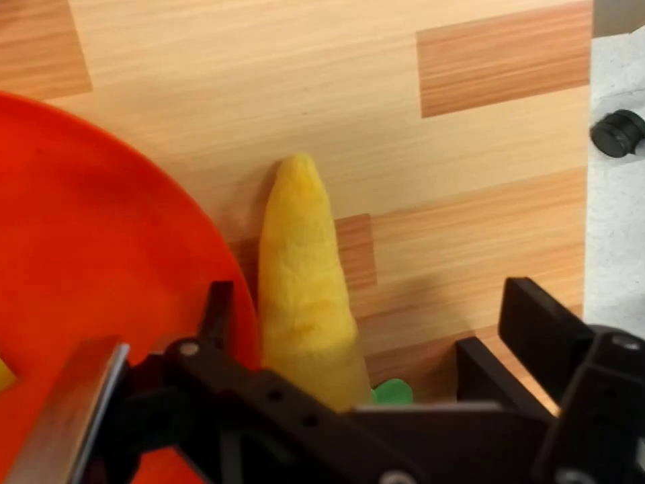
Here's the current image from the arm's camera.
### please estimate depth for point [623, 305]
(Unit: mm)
1108 mm.

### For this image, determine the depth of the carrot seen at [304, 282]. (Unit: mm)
171 mm.

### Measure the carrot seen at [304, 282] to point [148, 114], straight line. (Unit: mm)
80 mm.

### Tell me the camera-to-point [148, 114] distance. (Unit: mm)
169 mm.

